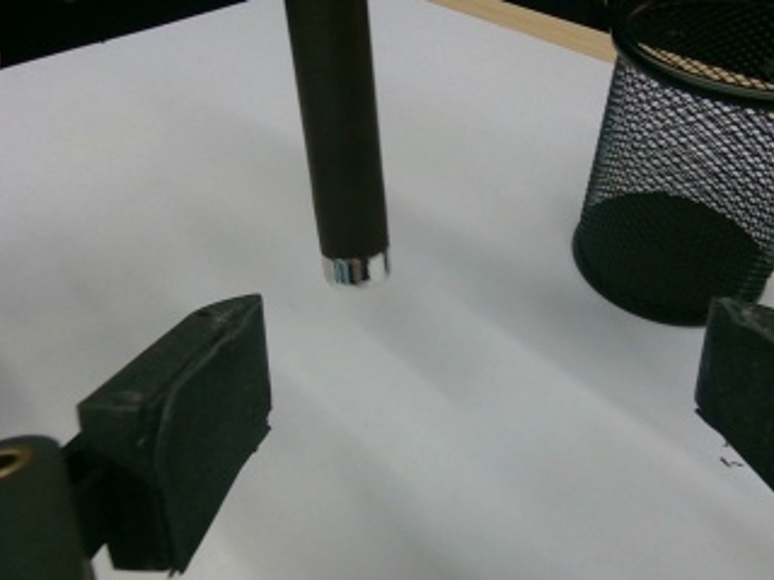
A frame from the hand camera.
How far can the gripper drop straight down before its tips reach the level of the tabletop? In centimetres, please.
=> The drop is 7.7 centimetres.
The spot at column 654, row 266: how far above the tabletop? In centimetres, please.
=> Its height is 2.2 centimetres.
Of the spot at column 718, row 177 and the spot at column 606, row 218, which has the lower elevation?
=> It's the spot at column 606, row 218.
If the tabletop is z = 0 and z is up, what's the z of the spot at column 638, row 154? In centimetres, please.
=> Its height is 6.2 centimetres.
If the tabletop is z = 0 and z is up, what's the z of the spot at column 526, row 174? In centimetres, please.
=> Its height is 0.0 centimetres.
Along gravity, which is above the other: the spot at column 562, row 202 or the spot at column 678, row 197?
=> The spot at column 678, row 197 is higher.
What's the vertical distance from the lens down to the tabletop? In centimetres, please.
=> The camera is at 16.3 centimetres.
